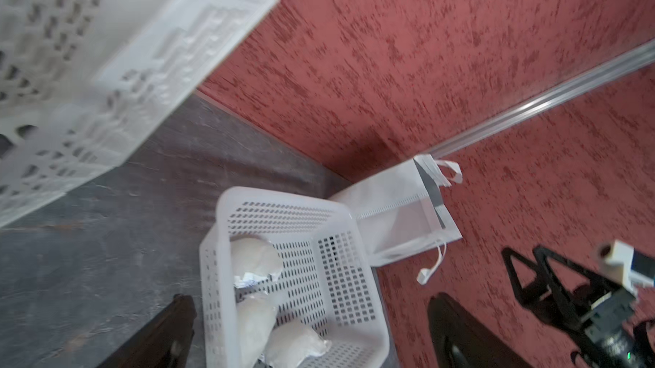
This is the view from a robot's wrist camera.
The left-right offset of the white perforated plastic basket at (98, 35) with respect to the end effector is 18.3 centimeters left.
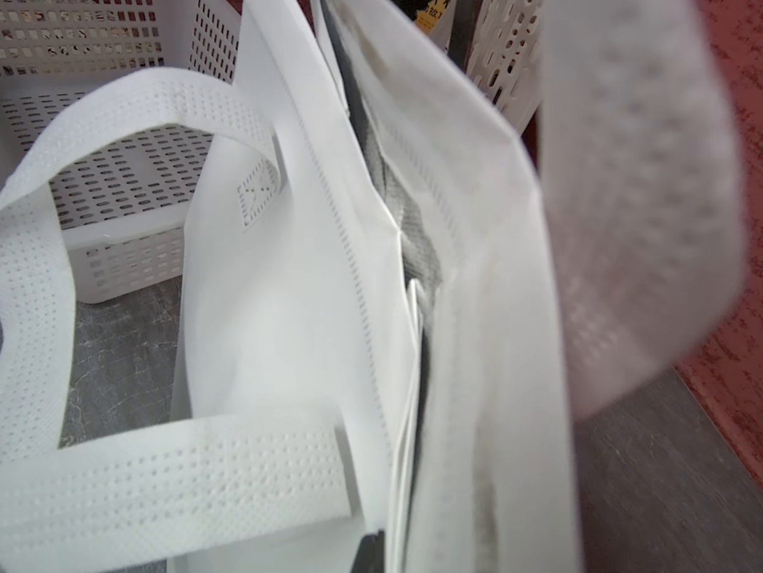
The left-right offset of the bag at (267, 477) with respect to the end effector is 2.7 centimeters left.
